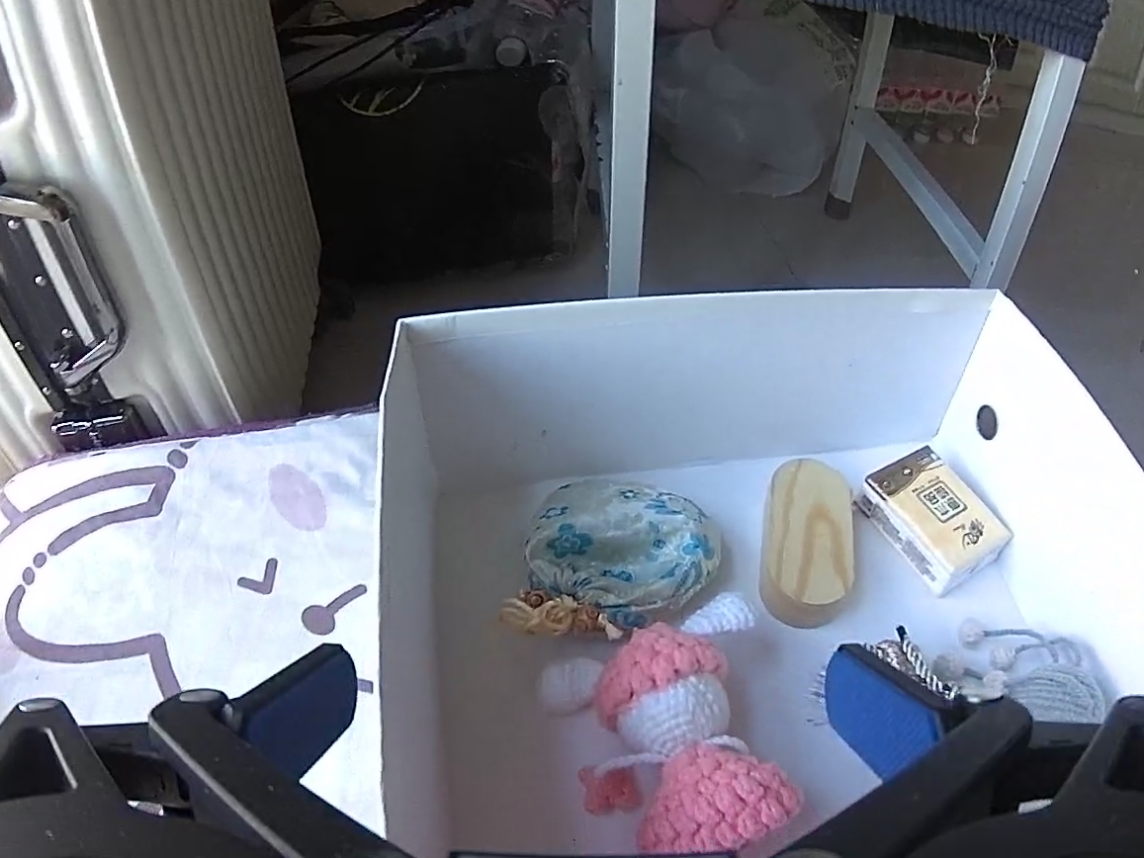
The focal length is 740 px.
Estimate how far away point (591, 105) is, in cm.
56.3
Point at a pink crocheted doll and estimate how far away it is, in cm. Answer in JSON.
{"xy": [660, 689], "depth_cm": 26.4}
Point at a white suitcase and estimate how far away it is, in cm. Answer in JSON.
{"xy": [45, 86], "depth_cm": 22.7}
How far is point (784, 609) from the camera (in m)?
0.326
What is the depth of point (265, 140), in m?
0.438
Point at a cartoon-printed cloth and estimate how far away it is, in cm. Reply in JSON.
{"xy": [144, 572], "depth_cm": 31.7}
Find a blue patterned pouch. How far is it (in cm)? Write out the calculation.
Pixel: (617, 555)
Edge pixels: (526, 539), (698, 592)
Size in pixels = √((698 − 526)² + (592 − 539)²) = 180 px
Actual size ≈ 8.0 cm
Distance from the camera = focal length × actual size / size in pixels = 740 × 8.0 / 180 = 32.9 cm
